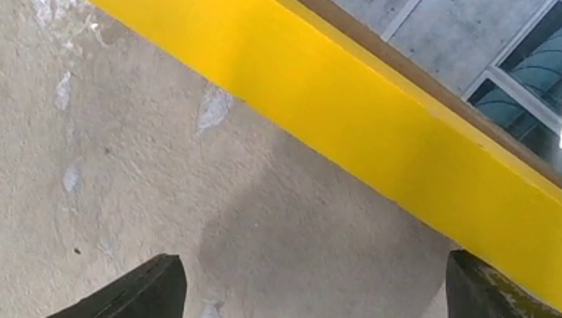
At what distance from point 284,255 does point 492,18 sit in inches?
2.98

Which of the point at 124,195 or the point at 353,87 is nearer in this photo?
the point at 353,87

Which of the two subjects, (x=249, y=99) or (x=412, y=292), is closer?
(x=249, y=99)

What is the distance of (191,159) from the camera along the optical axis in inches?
6.09

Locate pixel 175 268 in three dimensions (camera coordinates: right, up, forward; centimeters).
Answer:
(-2.2, -2.4, 14.0)

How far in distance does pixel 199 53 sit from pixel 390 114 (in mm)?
39

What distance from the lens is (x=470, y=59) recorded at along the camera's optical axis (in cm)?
13.5

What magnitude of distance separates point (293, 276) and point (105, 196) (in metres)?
0.05

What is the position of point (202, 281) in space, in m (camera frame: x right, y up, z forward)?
(-0.020, -0.032, 0.167)

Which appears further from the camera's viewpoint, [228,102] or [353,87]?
[228,102]

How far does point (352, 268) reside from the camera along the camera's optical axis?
6.25 inches

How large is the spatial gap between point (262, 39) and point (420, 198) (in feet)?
0.14

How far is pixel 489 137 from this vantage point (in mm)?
136

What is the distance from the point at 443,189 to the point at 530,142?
30 millimetres

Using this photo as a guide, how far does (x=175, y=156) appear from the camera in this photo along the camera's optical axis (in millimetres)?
155

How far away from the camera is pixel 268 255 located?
161 mm

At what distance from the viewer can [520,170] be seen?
0.400ft

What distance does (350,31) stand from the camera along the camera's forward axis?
0.449 ft

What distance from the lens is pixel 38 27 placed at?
14.9 cm

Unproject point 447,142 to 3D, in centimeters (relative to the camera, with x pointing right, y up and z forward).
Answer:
(3.3, 0.3, 12.1)

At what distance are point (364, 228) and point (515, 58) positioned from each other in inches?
2.12
